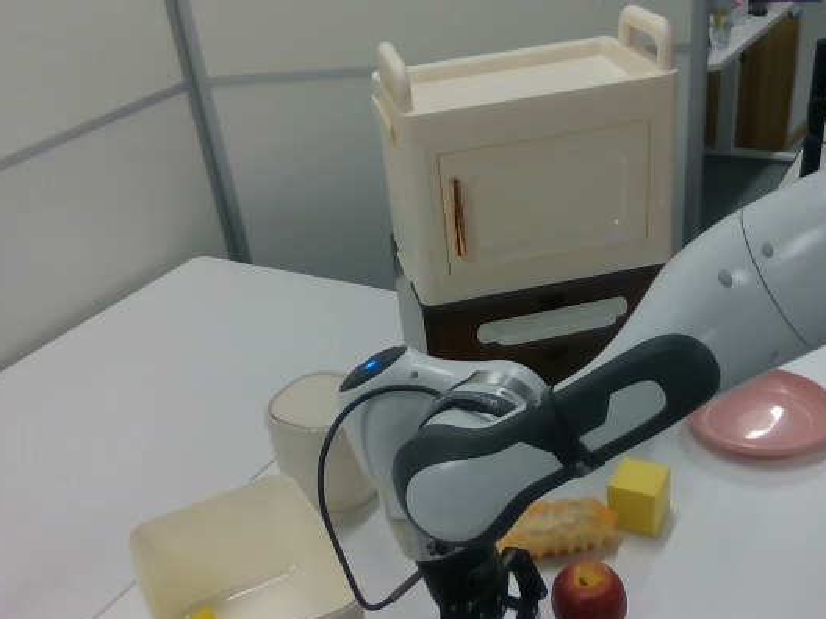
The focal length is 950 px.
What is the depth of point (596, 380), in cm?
63.4
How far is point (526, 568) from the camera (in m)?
0.920
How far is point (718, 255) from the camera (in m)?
0.630
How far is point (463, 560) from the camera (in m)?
0.835
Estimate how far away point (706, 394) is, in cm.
63.0
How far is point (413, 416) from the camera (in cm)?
78.2
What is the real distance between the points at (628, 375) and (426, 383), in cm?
20.4
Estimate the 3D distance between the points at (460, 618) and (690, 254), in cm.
40.2
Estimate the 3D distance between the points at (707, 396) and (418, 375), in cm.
24.6
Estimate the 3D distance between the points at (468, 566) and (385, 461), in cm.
12.8
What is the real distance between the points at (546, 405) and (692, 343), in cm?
10.5
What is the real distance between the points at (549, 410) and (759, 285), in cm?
15.9
